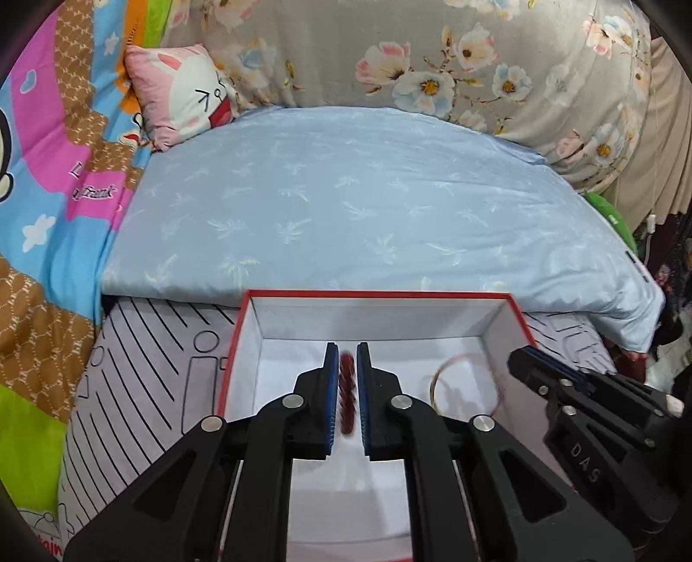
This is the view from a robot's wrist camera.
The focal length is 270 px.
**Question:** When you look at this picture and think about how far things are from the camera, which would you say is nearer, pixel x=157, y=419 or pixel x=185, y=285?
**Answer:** Pixel x=157, y=419.

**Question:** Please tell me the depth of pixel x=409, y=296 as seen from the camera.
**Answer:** 0.203 meters.

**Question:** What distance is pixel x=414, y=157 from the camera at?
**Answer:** 0.536 meters.

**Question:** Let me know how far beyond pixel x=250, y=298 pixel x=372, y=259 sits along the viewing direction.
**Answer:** 0.082 meters.

